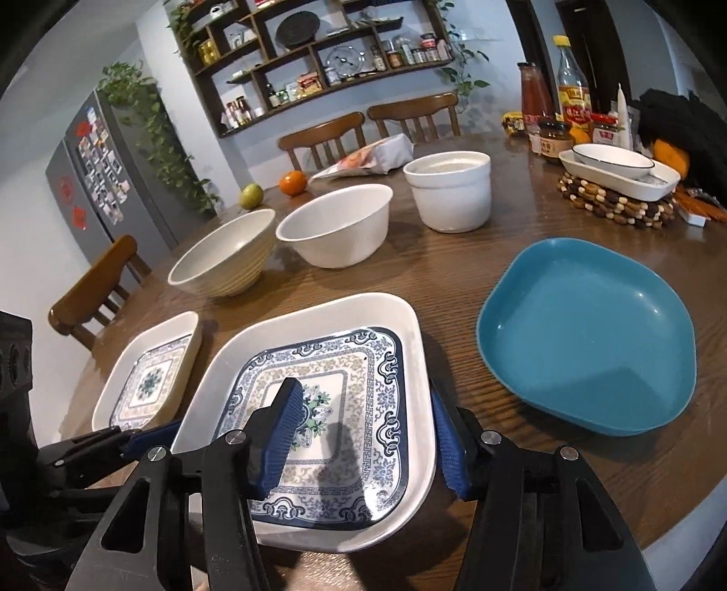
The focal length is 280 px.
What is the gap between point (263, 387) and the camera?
16.8 centimetres

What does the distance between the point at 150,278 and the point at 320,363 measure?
63.2 centimetres

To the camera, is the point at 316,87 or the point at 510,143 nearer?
the point at 510,143

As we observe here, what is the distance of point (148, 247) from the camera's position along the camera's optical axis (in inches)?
45.11

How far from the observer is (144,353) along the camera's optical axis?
262 millimetres

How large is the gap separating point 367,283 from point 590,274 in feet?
0.565

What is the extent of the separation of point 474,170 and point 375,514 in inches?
9.44

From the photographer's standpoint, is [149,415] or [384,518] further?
[149,415]

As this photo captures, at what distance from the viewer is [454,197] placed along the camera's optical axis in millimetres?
214

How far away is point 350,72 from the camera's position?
1.001m

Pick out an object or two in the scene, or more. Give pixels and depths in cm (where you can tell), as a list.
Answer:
- packet [377,157]: 43.3 cm
- teal plate [586,336]: 12.0 cm
- beaded trivet [618,200]

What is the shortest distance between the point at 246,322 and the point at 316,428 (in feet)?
0.476

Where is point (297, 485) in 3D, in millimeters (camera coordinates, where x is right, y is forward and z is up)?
(-30, 111, -82)

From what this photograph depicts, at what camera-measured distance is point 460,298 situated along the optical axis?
7.17 inches

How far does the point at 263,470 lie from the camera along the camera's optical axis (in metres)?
0.068

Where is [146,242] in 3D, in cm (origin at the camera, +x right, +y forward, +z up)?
(-113.3, 112.6, 36.1)

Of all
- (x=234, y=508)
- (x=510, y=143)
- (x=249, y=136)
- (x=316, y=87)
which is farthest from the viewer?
(x=249, y=136)

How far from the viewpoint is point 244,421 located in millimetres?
150
